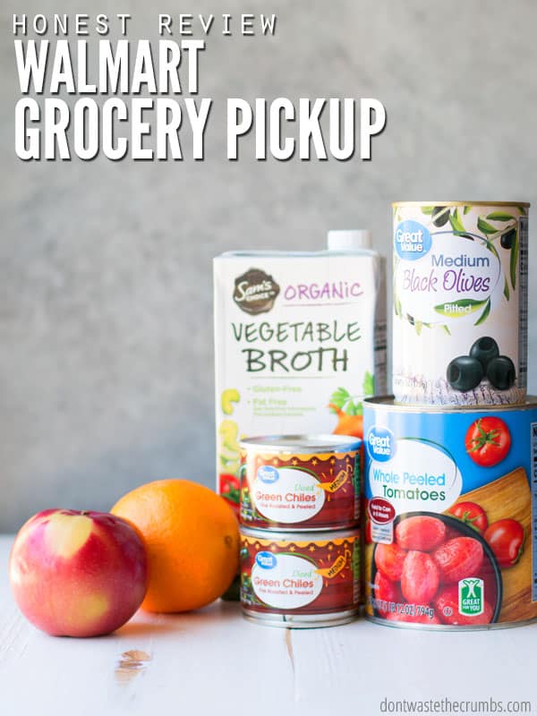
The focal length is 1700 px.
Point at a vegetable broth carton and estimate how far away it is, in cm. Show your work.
Pixel: (294, 344)
Edges: (225, 497), (351, 231)
Size in pixels = sqrt((351 - 225)^2 + (497 - 231)^2) = 294 px
Physical size ≈ 17.8 cm
Distance = focal length * physical size / size in pixels = 1700 * 17.8 / 294 = 102.9 cm
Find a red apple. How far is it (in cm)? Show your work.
Pixel: (77, 572)
Edges: (9, 563), (147, 581)
Size in pixels = sqrt((147 - 9)^2 + (581 - 563)^2) = 139 px
Physical size ≈ 7.6 cm
Distance = focal length * physical size / size in pixels = 1700 * 7.6 / 139 = 92.9 cm
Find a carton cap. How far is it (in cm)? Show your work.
Pixel: (349, 240)
Edges: (328, 241), (372, 238)
Size in pixels = sqrt((372 - 328)^2 + (241 - 238)^2) = 44 px
Physical size ≈ 2.8 cm
Distance = focal length * physical size / size in pixels = 1700 * 2.8 / 44 = 108.2 cm
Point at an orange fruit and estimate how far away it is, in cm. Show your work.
Pixel: (183, 542)
Edges: (162, 480), (204, 605)
Size in pixels = sqrt((204 - 162)^2 + (605 - 480)^2) = 132 px
Physical size ≈ 7.7 cm
Distance = focal length * physical size / size in pixels = 1700 * 7.7 / 132 = 99.2 cm
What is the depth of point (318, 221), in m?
1.221
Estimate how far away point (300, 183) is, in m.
1.224
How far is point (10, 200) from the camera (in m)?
1.237
